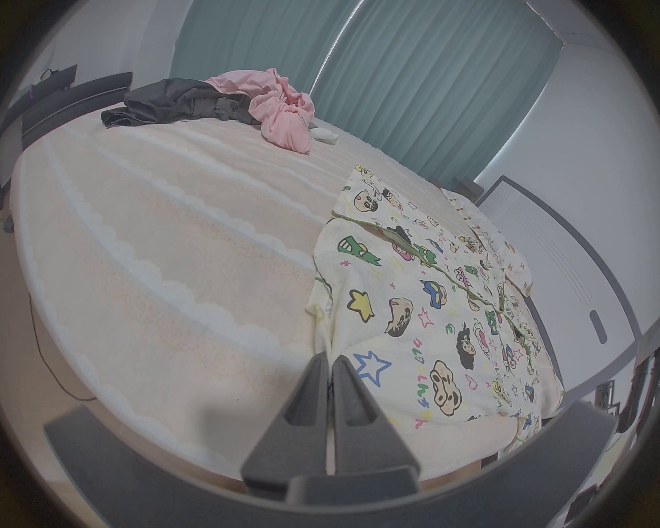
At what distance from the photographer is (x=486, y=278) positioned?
1.154 ft

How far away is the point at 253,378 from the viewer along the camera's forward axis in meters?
0.082

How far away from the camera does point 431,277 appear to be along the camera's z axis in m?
0.210

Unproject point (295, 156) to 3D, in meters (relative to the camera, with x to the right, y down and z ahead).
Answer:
(-0.066, -0.210, 0.314)

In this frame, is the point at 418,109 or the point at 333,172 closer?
the point at 333,172

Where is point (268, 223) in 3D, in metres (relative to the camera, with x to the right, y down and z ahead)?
(-0.057, -0.038, 0.162)

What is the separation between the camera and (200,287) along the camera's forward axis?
0.323ft

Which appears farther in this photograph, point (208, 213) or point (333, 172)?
point (333, 172)

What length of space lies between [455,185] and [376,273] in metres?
1.897

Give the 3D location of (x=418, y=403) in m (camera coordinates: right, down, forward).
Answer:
(0.060, 0.093, 0.092)

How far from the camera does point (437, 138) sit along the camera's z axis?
117.8cm

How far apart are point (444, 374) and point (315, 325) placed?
4.68 inches

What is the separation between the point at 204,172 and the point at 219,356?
202 mm

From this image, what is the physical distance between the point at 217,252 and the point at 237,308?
0.047m

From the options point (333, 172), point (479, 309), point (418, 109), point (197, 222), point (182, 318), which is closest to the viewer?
point (182, 318)

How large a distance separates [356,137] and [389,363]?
4.237 feet

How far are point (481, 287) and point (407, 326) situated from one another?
294 millimetres

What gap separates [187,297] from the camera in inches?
3.57

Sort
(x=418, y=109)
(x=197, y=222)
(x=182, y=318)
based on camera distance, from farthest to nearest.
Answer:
1. (x=418, y=109)
2. (x=197, y=222)
3. (x=182, y=318)

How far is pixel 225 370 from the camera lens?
0.079 m

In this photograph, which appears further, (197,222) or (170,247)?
(197,222)

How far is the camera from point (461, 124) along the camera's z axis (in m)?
1.036

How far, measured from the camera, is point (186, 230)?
11.7 cm
